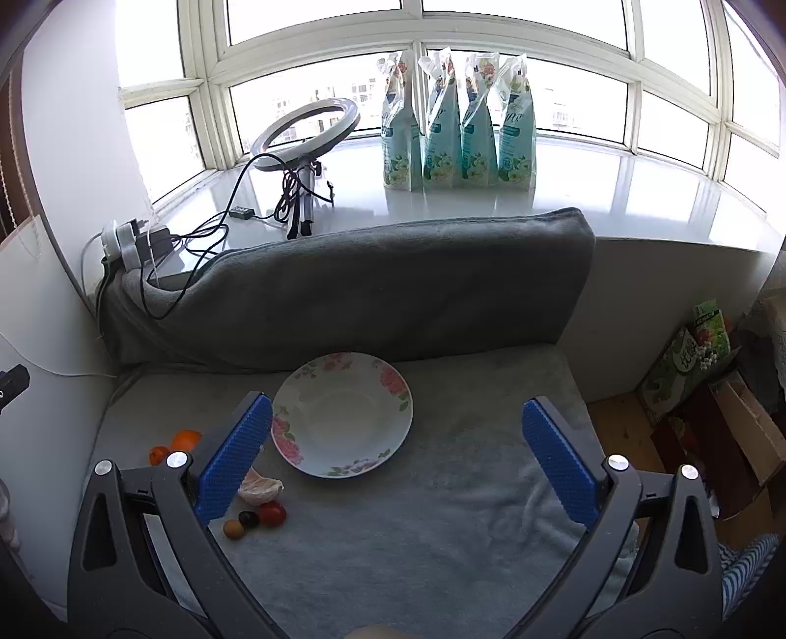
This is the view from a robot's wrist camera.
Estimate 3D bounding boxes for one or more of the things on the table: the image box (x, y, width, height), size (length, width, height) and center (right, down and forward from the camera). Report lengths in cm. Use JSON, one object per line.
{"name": "red cherry tomato", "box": [258, 500, 29, 27], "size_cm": [3.4, 2.5, 2.0], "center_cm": [-13.4, 22.1, 26.8]}
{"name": "white floral plate", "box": [272, 352, 141, 127], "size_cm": [17.3, 16.7, 2.5], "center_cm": [-6.4, 11.9, 36.3]}

